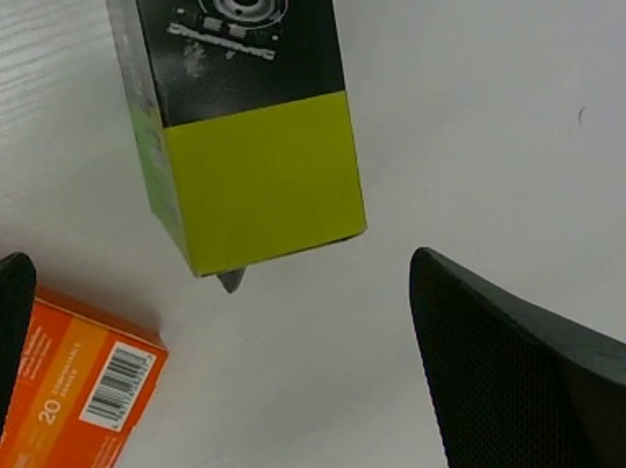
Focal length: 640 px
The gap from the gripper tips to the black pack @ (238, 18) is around 7 cm.
